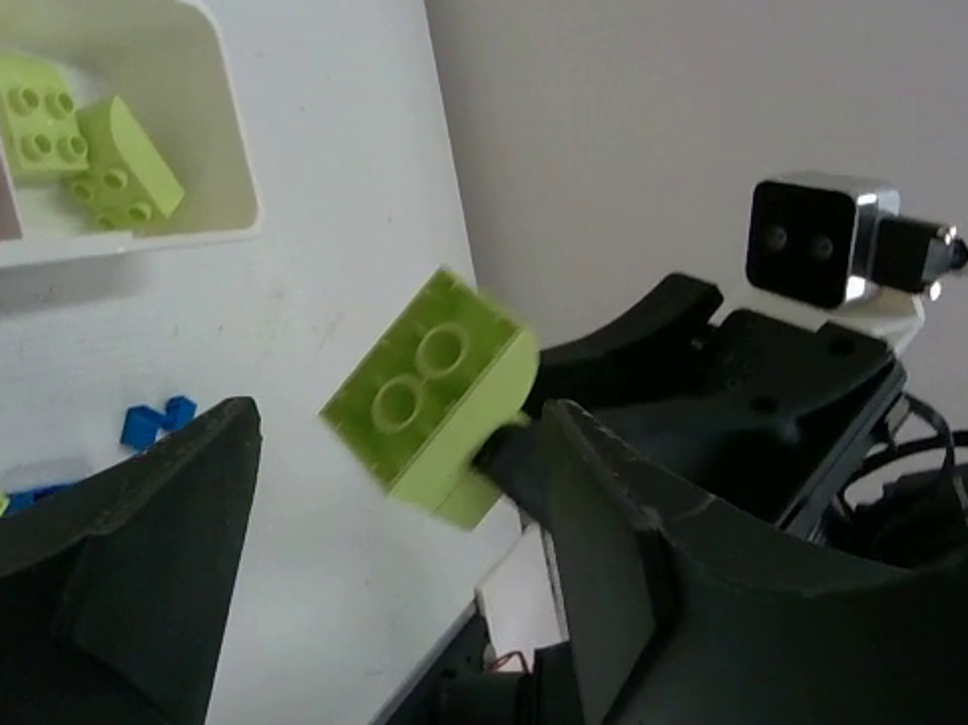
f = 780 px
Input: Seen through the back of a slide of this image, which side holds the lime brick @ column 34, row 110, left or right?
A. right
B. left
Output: A.
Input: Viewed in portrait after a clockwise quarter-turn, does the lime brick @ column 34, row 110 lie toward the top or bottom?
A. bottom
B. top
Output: B.
